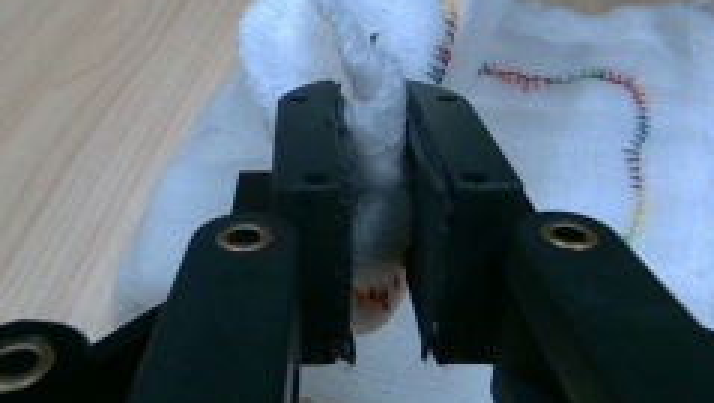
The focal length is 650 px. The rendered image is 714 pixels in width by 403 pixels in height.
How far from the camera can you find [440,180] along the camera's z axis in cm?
8.4

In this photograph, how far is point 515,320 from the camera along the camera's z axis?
8.1cm

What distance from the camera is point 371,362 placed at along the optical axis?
0.505 feet

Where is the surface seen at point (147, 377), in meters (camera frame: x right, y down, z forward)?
(-0.018, 0.015, 0.056)

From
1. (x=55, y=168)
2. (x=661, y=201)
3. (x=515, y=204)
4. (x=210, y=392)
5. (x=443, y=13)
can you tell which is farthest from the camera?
(x=55, y=168)

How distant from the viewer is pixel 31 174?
0.195 meters

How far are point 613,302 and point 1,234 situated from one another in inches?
6.97

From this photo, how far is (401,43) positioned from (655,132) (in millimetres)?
107

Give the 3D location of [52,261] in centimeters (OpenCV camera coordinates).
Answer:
(-8.7, 1.7, 18.1)

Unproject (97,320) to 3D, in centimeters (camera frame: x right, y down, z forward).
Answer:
(-6.9, 3.2, 17.1)

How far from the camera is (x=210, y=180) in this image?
0.582 feet

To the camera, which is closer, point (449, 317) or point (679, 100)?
point (449, 317)

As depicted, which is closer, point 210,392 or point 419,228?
point 210,392

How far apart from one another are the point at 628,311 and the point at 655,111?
140mm

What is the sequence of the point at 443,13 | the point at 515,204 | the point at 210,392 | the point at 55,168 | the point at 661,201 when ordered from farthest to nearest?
1. the point at 55,168
2. the point at 661,201
3. the point at 443,13
4. the point at 515,204
5. the point at 210,392

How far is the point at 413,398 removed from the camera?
0.150 m

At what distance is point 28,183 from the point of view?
0.194 m

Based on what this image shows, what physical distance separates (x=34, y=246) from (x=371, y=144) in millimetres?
130

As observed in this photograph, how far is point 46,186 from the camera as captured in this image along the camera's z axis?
0.634 ft

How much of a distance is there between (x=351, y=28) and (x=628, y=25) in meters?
0.132

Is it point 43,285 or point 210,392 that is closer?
point 210,392

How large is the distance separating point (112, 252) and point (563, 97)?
13.8 cm

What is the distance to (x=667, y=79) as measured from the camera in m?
0.192
